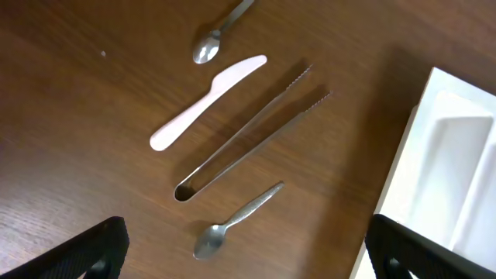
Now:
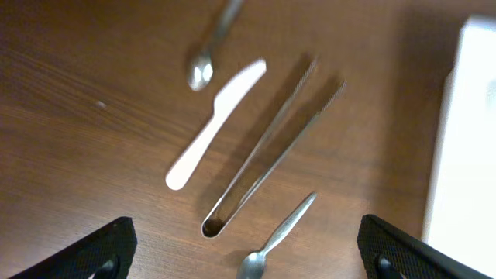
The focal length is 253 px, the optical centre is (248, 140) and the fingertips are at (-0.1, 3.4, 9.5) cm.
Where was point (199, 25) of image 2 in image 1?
[215, 10]
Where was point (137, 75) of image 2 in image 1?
[145, 36]
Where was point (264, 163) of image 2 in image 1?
[244, 146]
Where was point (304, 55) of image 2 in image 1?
[302, 60]
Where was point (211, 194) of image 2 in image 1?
[189, 163]
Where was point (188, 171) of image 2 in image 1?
[173, 137]
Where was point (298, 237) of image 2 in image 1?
[259, 219]
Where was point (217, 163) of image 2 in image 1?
[201, 136]
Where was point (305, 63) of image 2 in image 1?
[301, 67]
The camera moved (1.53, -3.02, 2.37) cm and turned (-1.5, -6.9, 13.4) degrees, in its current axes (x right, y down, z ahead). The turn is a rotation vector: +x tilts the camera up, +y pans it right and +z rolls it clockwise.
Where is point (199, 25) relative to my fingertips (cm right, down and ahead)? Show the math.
In image 1: (215, 10)
Lens distortion: small
Corrected for the turn = (215, 10) rotated by (1.5, 6.9, -13.4) degrees = (215, 11)
Shift in x = 215 - 199 = 16 px
Pixels from centre = 215 - 248 = -33 px
Depth = (focal length * move right - pixels from centre * move ahead) / shift = (253 * 1.53 - (-33) * 2.37) / 16 = (387.09 - (-78.21)) / 16 = 465.3 / 16 = 29.1 cm
Right of the camera = (x - centre x) * depth / focal length = (199 - 248) * 29.1 / 253 = -5.6 cm
Down from the camera = (y - centre y) * depth / focal length = (25 - 140) * 29.1 / 253 = -13.2 cm
Offset = (right, down, depth) - fingertips = (-5.6, -13.2, 29.1) - (-0.1, 3.4, 9.5) = (-5.5, -16.6, 19.6) cm
Between the fingers? no
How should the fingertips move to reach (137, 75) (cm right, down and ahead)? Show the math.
In image 1: (145, 36)
Lens distortion: small
Corrected for the turn = (145, 36) rotated by (1.5, 6.9, -13.4) degrees = (157, 56)
Shift in x = 157 - 137 = 20 px
Pixels from centre = 157 - 248 = -91 px
Depth = (focal length * move right - pixels from centre * move ahead) / shift = (253 * 1.53 - (-91) * 2.37) / 20 = (387.09 - (-215.67)) / 20 = 602.76 / 20 = 30.1 cm
Right of the camera ~ -13.4 cm
Down from the camera ~ -7.8 cm
Offset = (right, down, depth) - fingertips = (-13.4, -7.8, 30.1) - (-0.1, 3.4, 9.5) = (-13.3, -11.2, 20.6) cm
Between the fingers? no
